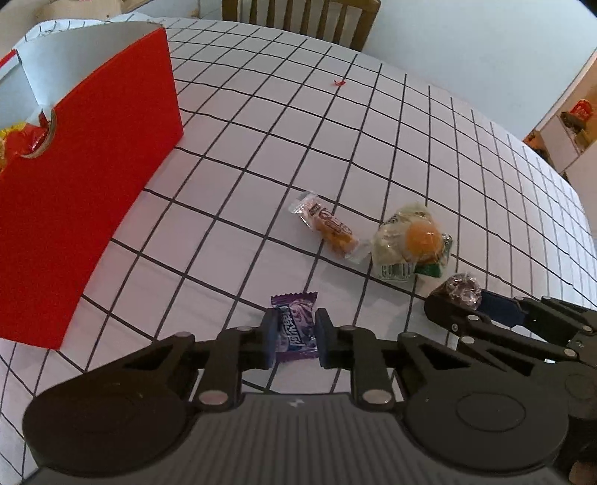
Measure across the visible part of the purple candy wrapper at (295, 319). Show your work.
Physical size ≈ 3.8 cm
Edges: (293, 293), (299, 358)
Size in pixels = √((299 - 293)² + (358 - 293)²) = 65 px
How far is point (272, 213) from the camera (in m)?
0.198
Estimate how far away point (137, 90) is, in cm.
13.4
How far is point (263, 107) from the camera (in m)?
0.243
